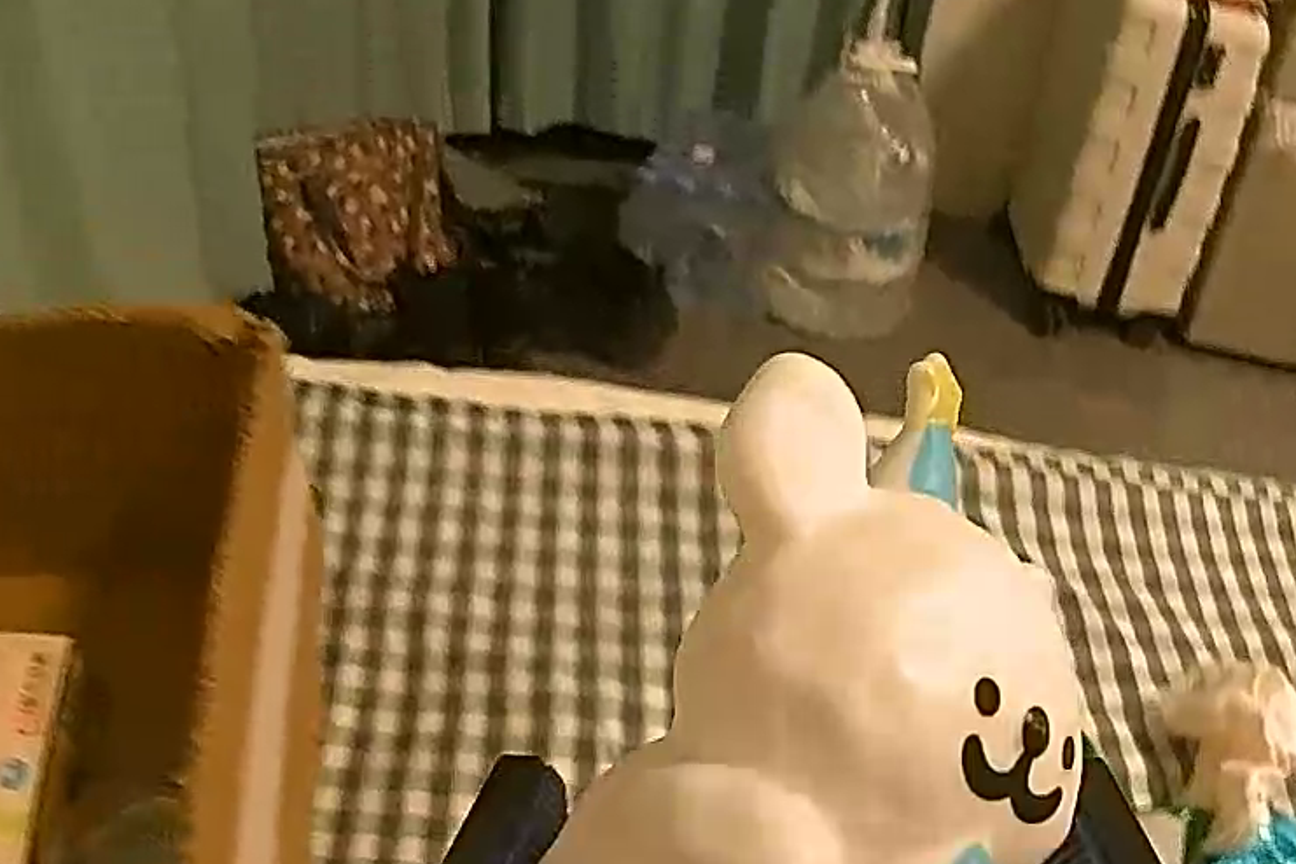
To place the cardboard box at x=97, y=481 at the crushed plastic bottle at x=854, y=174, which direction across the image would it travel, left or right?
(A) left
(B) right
B

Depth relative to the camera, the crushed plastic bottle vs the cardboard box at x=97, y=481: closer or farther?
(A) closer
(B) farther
B

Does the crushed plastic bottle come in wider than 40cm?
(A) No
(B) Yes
A

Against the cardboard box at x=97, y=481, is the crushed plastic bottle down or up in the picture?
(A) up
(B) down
A

